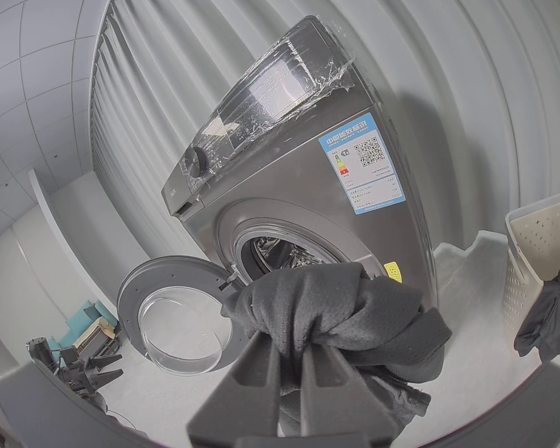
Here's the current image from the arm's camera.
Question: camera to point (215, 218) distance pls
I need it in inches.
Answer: 16.7 inches

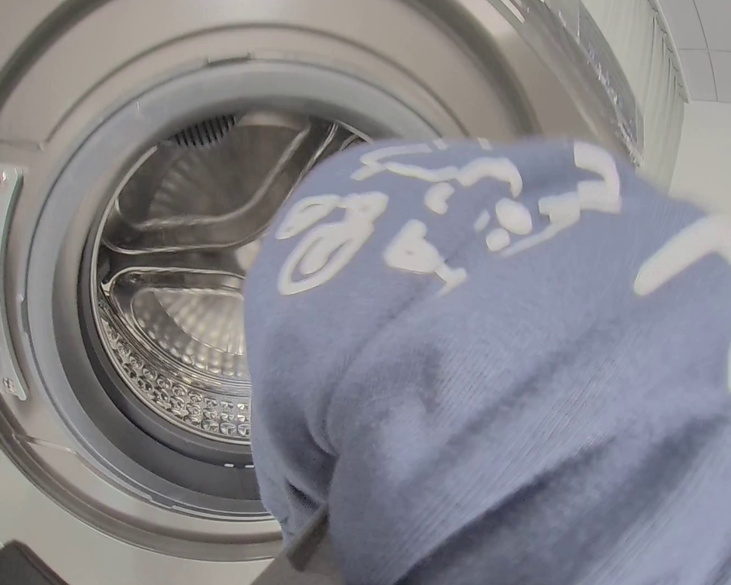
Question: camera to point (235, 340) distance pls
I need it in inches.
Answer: 17.9 inches

